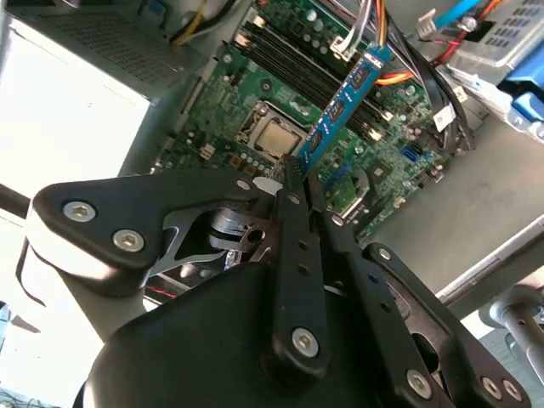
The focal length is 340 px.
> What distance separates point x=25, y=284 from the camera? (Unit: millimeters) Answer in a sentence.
Point x=25, y=284 has a depth from the camera of 80 mm.
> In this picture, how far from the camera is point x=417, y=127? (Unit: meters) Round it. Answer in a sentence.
The estimated depth of point x=417, y=127 from the camera is 0.32 m.
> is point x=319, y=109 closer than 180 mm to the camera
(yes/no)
no
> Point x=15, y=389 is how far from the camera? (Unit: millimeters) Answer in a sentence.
Point x=15, y=389 sits 1955 mm from the camera.
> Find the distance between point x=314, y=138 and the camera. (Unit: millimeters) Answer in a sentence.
In camera coordinates, point x=314, y=138 has a depth of 163 mm.
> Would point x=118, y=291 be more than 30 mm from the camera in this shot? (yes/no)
yes
